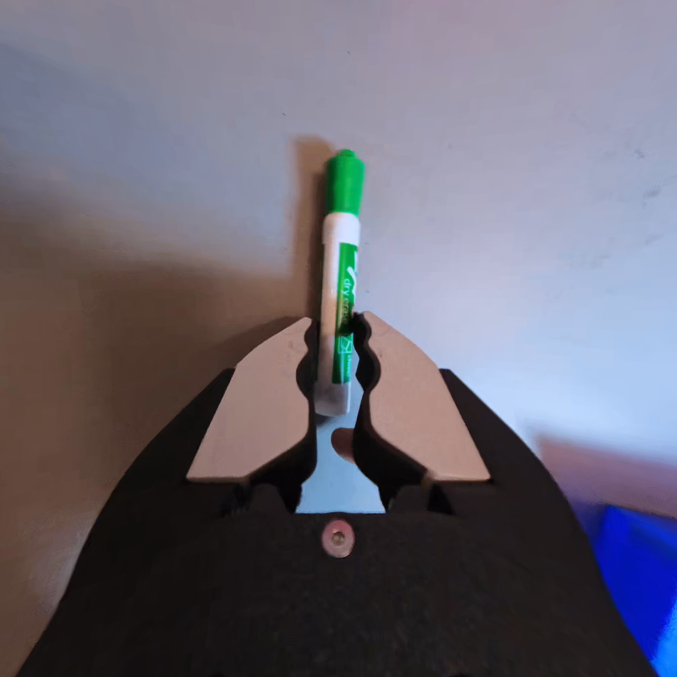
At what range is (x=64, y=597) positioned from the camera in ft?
0.15

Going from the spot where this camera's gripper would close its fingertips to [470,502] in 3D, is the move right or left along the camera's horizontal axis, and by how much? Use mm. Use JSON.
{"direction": "right", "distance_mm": 28}

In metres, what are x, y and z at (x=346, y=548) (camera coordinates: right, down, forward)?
(0.001, 0.037, 0.050)

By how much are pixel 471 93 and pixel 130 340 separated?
0.21m

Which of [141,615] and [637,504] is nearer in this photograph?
[141,615]

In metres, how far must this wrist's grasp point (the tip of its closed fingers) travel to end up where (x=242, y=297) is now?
0.05

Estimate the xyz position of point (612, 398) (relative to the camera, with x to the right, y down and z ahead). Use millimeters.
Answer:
(156, 34, 162)

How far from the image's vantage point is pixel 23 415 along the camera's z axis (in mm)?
144

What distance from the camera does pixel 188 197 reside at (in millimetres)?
138

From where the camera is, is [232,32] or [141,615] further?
[232,32]

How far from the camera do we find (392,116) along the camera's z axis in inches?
5.44

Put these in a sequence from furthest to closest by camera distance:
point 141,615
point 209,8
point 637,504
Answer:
1. point 637,504
2. point 209,8
3. point 141,615

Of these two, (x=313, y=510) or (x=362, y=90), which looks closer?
(x=362, y=90)

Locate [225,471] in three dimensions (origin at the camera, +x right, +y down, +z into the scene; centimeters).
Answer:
(-2.6, 3.0, 6.4)

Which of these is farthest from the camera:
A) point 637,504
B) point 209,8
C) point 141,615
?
point 637,504

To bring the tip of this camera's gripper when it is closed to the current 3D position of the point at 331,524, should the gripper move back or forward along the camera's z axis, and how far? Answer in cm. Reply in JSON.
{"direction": "back", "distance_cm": 9.2}

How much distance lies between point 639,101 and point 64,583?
1.286ft

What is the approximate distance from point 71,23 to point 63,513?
0.24 m

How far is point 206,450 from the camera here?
0.07 m

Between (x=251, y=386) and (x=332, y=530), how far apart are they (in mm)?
48

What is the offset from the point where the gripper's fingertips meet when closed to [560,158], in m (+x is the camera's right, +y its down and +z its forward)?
(0.113, -0.083, 0.000)

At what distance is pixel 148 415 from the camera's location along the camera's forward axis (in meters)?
0.15

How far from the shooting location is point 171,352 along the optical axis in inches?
5.72

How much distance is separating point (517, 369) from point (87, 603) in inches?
7.07

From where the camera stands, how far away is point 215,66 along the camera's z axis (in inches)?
5.20

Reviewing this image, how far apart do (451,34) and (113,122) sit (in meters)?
0.16

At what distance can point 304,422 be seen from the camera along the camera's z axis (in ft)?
0.25
